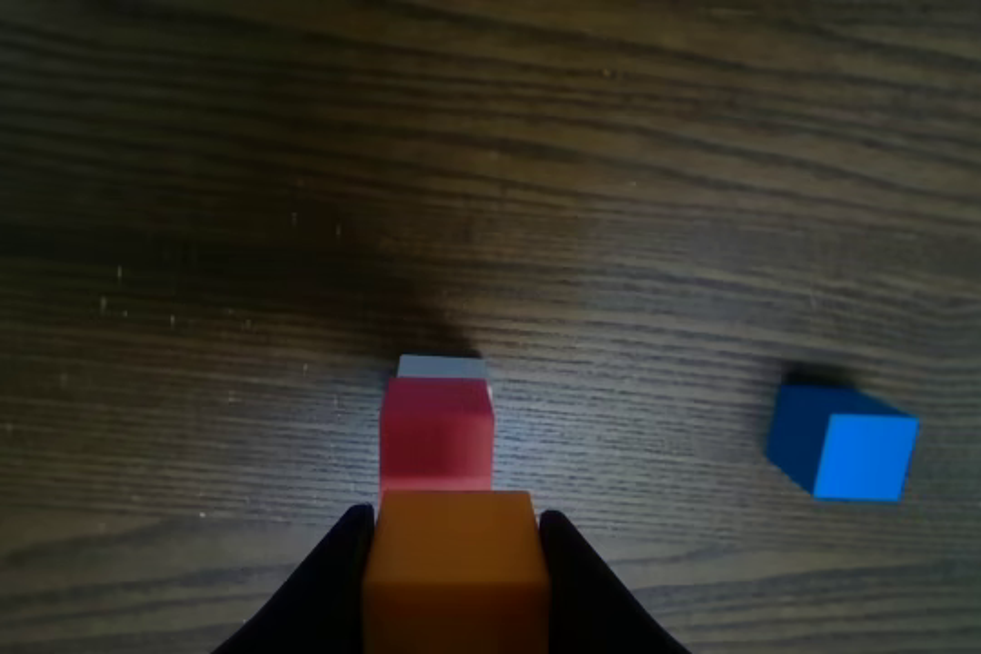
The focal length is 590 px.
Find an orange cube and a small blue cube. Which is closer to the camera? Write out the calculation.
Orange cube: pixel (455, 573), depth ≈ 8.0 cm
Small blue cube: pixel (843, 436), depth ≈ 16.4 cm
Comparison: 8.0 < 16.4
Closer: orange cube
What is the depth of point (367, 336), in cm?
18.0
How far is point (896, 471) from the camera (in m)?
0.17
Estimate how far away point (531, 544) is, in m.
0.09
